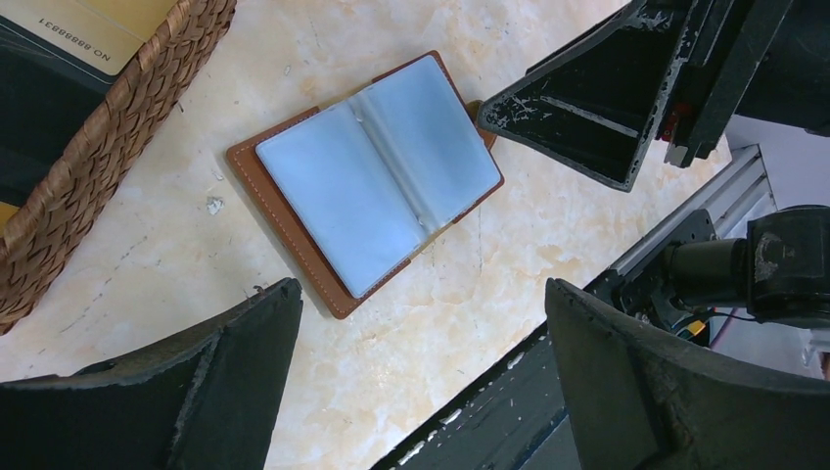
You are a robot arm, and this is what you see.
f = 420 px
**Robot self-check: advance 10cm in gripper direction; still short of the woven three-compartment basket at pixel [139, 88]? Reply YES or NO.**
NO.

**The woven three-compartment basket sideways from the fingers: how far? [cm] Positive means right.**
-9.4

